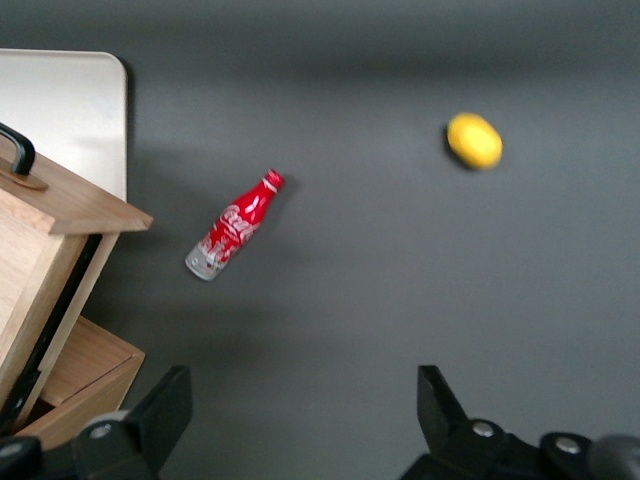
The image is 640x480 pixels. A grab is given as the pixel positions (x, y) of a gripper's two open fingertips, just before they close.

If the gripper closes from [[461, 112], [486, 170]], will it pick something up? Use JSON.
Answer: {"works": true}

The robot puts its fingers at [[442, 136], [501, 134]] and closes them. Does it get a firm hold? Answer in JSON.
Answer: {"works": true}

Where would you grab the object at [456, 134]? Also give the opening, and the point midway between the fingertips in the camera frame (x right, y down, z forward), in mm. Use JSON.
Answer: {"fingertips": [[453, 161], [491, 123]], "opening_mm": 74, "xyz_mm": [212, -141, 552]}

